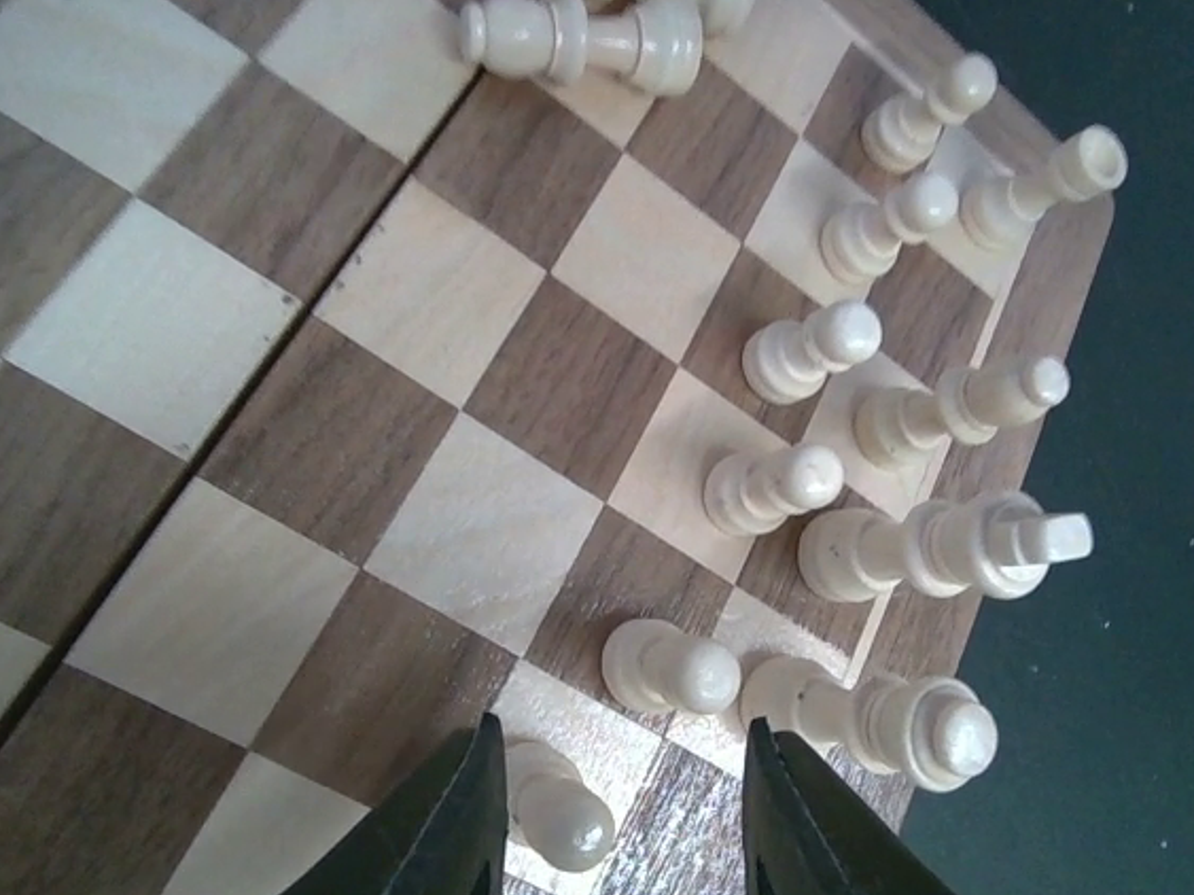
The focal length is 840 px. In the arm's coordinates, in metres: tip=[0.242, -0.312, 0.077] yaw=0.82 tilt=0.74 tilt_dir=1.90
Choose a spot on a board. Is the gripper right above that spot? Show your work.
Board: at (446, 490)
Where the gripper would land: (525, 737)
Error right in the image ≈ -0.014 m
Error up in the image ≈ 0.040 m
Image right, in the arm's axes = (cos(yaw), sin(yaw)) = (cos(0.82), sin(0.82)) = (0.682, 0.731)
Image up, in the arm's axes = (-sin(yaw), cos(yaw)) = (-0.731, 0.682)
Move = error right · image right + error up · image up = -0.014 · (0.682, 0.731) + 0.040 · (-0.731, 0.682) = (-0.039, 0.017) m
New position = tip + move = (0.242, -0.312) + (-0.039, 0.017) = (0.203, -0.295) m
Length of the move = √((-0.039)² + 0.017²) = 0.043 m
Lined up (within 0.02 m)? 0.043 ≥ 0.02, so no
